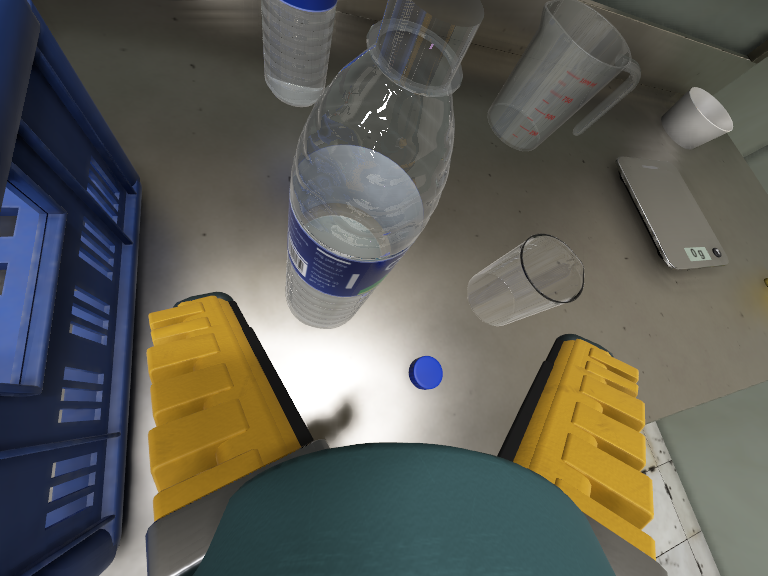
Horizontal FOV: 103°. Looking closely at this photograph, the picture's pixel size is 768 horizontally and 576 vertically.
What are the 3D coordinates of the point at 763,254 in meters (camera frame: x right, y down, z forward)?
(0.762, -0.067, 0.615)

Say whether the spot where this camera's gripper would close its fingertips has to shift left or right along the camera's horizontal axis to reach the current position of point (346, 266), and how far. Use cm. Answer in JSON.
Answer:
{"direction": "left", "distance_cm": 2.3}

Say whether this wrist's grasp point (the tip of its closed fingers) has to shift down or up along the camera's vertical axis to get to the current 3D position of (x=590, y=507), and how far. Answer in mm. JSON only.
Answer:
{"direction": "down", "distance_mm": 17}

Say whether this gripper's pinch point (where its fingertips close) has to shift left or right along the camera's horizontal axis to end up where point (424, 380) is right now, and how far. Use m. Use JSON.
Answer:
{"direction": "right", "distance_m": 0.035}

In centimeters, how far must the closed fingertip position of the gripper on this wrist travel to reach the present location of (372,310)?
20.2

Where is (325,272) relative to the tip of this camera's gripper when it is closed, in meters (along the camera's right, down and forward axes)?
(-0.036, -0.031, 0.052)

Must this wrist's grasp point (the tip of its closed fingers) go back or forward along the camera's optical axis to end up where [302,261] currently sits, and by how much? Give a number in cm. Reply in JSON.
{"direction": "forward", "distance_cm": 5.7}

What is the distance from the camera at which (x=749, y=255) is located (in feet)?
1.958

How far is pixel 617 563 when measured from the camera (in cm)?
4.7

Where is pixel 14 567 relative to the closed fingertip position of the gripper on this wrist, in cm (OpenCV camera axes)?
(-15.8, 9.5, 1.2)

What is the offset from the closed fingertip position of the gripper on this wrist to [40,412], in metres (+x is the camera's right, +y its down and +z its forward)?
(-0.170, 0.038, 0.032)

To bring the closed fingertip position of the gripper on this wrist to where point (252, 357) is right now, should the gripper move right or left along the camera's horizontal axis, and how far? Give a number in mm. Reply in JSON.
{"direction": "left", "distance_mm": 38}

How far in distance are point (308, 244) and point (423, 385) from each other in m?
0.196

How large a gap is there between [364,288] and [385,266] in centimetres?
3.1

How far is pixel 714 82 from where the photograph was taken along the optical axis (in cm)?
75.6

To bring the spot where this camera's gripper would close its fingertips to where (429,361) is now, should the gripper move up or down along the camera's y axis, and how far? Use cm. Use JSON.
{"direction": "down", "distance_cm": 5.0}

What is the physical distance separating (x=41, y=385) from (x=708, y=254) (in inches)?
31.79

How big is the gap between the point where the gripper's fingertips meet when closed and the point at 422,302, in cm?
22.7

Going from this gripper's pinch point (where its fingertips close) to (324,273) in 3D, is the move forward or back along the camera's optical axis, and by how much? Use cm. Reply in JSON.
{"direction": "forward", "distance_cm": 5.3}

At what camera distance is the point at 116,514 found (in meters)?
0.194
